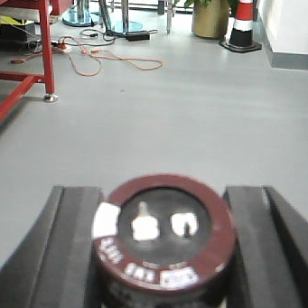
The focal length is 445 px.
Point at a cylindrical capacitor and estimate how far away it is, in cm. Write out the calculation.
Position in the image: (163, 234)
Opposite edges: (92, 251), (235, 251)
Size in pixels = 235 - 92 = 143 px
True size: about 2.9 cm
Depth = focal length * true size / size in pixels = 445 * 2.9 / 143 = 9.0 cm
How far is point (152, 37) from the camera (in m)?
3.301
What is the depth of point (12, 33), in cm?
298.1
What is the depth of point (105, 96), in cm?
247.5
